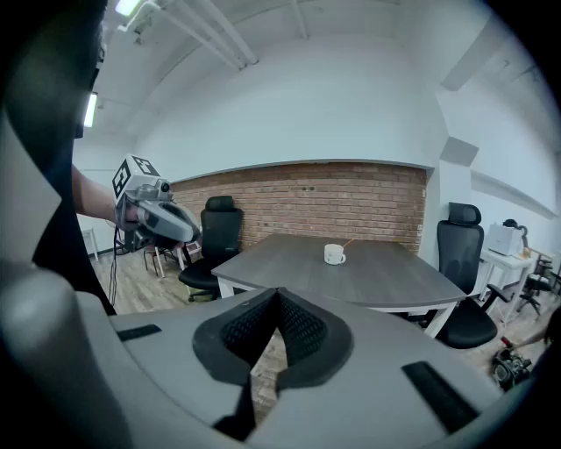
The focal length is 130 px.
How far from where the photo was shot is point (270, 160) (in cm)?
109.5

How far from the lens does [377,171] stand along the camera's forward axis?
3.042 ft

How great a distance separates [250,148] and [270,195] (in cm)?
49.7

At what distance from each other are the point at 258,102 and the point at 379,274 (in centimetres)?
167.2

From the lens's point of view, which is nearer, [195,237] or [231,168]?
[195,237]

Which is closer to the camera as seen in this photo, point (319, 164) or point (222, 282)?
point (222, 282)

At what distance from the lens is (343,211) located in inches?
42.65

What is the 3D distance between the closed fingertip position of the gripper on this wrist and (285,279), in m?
0.488

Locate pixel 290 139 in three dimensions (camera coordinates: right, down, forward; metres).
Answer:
(0.084, -0.700, 1.006)

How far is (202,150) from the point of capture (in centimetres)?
135.4

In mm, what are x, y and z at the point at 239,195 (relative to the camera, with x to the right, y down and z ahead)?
(-452, -302, 1420)

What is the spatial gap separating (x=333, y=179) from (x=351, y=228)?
456mm

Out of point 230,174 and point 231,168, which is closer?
point 231,168

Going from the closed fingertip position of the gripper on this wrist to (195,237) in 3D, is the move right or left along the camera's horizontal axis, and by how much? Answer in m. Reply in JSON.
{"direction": "left", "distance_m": 0.127}

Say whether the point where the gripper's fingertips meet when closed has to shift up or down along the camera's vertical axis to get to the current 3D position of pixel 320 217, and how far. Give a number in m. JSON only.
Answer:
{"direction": "up", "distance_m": 0.108}

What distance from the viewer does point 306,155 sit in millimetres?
988

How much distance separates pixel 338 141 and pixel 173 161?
86.60 inches

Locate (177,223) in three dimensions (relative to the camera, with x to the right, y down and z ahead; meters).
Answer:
(-0.152, 0.000, 0.168)

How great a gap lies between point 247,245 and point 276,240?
525 millimetres

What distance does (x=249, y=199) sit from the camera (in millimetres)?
1384

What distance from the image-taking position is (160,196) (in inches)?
7.79

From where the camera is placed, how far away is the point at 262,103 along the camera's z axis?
101.3cm

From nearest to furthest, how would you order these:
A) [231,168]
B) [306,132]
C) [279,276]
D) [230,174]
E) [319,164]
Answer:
1. [279,276]
2. [306,132]
3. [319,164]
4. [231,168]
5. [230,174]

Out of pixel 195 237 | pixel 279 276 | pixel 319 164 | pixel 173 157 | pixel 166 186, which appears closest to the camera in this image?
pixel 195 237

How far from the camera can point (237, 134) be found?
115.9 centimetres

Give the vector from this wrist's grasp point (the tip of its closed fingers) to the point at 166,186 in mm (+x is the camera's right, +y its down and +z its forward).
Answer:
(-217, -126, 103)

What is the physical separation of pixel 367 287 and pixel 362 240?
686 millimetres
